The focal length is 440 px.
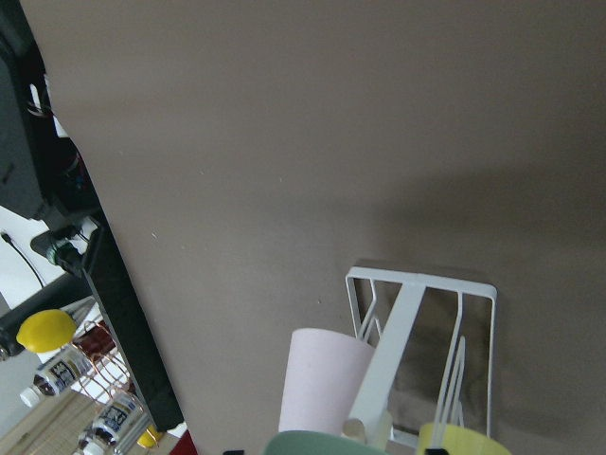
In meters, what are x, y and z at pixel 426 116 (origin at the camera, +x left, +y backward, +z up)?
(-0.090, -0.322, 0.083)

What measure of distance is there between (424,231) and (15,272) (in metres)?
1.027

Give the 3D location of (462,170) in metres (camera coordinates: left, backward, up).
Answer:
(-0.119, -0.330, 0.045)

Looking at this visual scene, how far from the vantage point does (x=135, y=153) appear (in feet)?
1.578

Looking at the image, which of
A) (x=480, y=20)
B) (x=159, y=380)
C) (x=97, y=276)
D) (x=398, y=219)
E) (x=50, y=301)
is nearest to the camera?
(x=480, y=20)

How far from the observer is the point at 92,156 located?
0.516 metres

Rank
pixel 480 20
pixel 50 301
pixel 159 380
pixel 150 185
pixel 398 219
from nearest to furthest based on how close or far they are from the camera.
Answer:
1. pixel 480 20
2. pixel 398 219
3. pixel 150 185
4. pixel 159 380
5. pixel 50 301

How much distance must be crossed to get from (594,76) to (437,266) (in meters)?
0.181

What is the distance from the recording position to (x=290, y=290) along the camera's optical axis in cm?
48.2

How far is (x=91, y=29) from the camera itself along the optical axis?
419 mm

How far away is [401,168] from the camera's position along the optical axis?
352mm

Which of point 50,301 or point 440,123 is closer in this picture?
point 440,123

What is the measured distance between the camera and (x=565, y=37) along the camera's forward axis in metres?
0.262

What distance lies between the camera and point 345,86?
1.109 feet

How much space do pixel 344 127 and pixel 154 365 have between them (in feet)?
1.706

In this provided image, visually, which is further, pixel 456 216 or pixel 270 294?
pixel 270 294

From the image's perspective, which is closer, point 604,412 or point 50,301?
point 604,412

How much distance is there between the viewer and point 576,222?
0.313 m

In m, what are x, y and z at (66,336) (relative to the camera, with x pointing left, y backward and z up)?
(0.397, -0.737, -0.179)

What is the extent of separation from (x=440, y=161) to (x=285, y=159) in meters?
0.136

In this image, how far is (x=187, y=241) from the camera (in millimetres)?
519

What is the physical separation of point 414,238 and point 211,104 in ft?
0.714

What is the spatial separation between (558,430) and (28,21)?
2.165 feet
